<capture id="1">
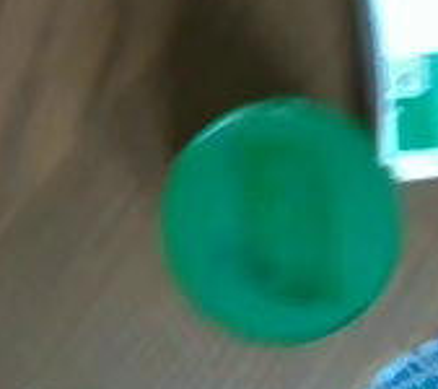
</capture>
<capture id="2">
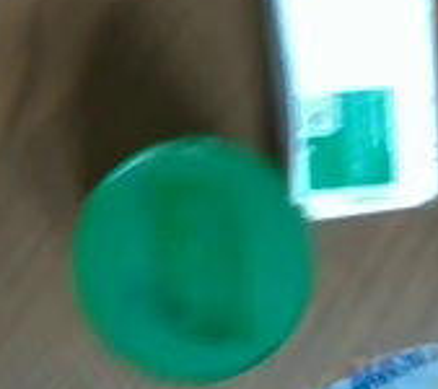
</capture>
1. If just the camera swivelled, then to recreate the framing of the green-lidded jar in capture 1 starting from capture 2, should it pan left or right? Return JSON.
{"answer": "left"}
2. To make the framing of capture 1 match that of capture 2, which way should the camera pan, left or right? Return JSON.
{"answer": "right"}
